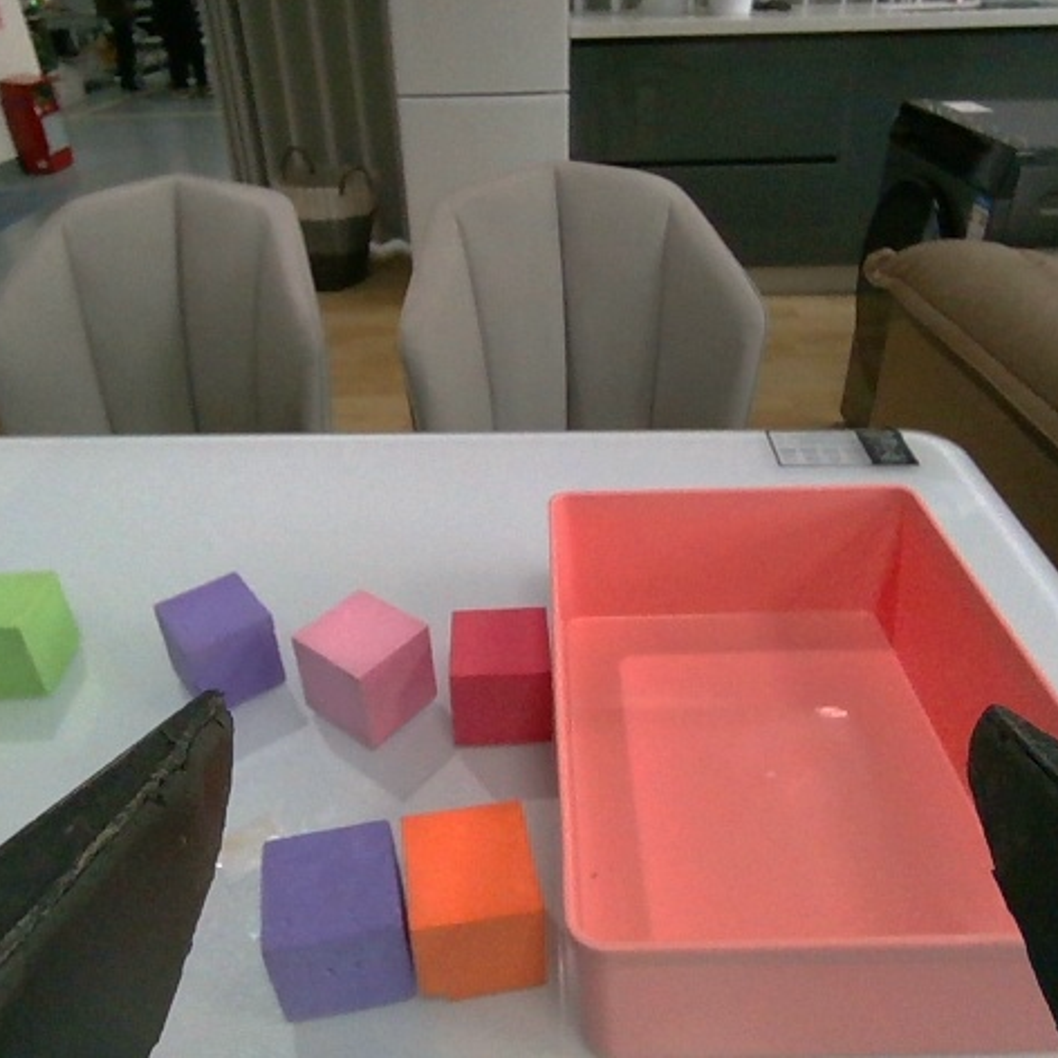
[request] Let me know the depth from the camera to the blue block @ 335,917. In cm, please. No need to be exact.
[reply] ~39 centimetres
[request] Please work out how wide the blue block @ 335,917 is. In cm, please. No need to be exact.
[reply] ~6 centimetres
